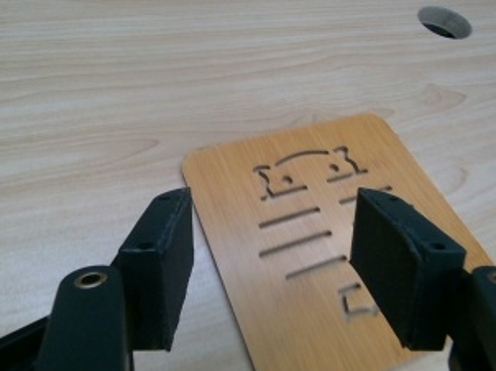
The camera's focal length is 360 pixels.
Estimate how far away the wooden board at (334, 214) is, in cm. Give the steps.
Physical size ≈ 14.0 cm
Edge pixels: (303, 128), (391, 367)
Size in pixels = √((391 - 303)² + (367 - 128)²) = 255 px
Distance from the camera = focal length · physical size / size in pixels = 360 · 14.0 / 255 = 19.8 cm
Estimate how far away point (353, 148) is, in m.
0.22
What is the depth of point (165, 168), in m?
0.20
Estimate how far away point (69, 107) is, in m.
0.22
